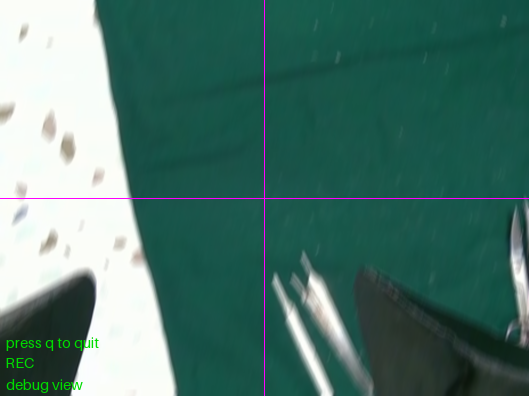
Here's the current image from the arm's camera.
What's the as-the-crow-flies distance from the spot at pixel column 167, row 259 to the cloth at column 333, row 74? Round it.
8 inches
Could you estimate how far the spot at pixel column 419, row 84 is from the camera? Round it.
14 inches
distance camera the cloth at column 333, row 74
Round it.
14 inches
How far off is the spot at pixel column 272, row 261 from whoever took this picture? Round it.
14 inches
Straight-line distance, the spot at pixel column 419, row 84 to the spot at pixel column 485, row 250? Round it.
6 inches
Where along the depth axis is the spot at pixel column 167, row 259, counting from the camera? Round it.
14 inches
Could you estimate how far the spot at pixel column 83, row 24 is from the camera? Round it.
14 inches
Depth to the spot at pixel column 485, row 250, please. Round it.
14 inches
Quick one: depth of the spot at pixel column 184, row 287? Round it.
14 inches
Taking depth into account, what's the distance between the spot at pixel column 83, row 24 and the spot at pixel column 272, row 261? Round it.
10 inches
